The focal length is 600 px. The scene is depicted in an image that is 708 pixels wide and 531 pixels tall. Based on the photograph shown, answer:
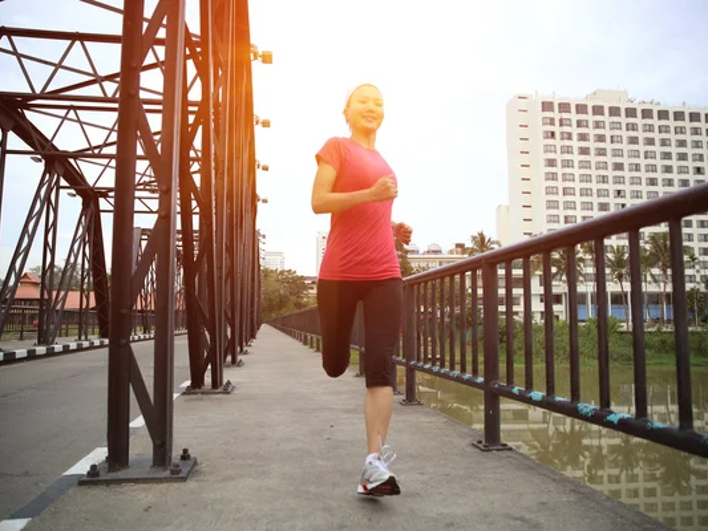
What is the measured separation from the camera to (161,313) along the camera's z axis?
3168mm

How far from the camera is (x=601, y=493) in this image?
99.6 inches

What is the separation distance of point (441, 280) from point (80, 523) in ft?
10.1

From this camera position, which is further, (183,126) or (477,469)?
(183,126)

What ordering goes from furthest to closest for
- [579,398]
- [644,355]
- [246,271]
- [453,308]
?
[246,271] > [453,308] > [579,398] > [644,355]

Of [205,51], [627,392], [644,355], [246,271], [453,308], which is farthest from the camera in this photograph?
[246,271]

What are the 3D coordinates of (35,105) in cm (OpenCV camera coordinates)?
(-617, -310, 1159)

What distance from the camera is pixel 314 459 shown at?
10.5ft

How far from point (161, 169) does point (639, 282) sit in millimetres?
2356

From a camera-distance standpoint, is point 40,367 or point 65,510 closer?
point 65,510

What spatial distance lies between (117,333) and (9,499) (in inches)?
33.6

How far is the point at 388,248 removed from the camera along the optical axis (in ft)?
9.03

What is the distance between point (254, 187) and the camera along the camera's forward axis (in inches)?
1008

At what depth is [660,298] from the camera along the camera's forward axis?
7.89 ft

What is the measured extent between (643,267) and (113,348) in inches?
96.7

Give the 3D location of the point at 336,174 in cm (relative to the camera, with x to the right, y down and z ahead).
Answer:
(-8, -41, 273)

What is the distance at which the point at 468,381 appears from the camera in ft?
12.9

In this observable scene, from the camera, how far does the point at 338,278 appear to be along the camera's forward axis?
8.90 feet

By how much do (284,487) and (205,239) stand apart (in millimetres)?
3632

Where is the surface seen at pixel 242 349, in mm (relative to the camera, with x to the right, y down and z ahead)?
(-2454, 1854, 13171)

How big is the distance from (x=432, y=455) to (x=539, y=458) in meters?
3.22

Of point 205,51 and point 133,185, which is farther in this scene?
point 205,51

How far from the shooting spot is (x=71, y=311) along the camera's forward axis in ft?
76.6
